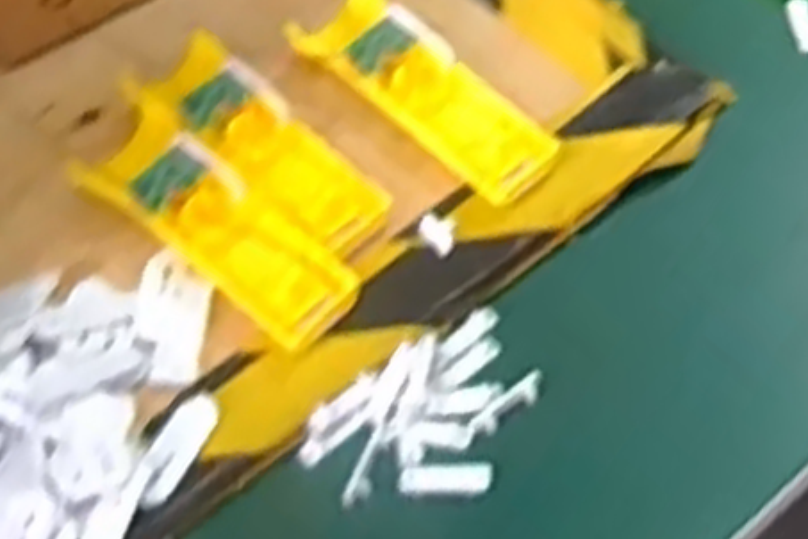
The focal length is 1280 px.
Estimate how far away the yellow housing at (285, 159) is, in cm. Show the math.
Edge pixels: (178, 61), (373, 241)
Physical size ≈ 13.3 cm
Size in pixels = √((373 - 178)² + (241 - 61)²) = 265 px
Distance from the camera = focal length × physical size / size in pixels = 1280 × 13.3 / 265 = 64.2 cm
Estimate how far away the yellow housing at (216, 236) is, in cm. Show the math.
Edge pixels: (122, 144), (335, 321)
Physical size ≈ 13.3 cm
Size in pixels = √((335 - 122)² + (321 - 144)²) = 277 px
Distance from the camera = focal length × physical size / size in pixels = 1280 × 13.3 / 277 = 61.5 cm
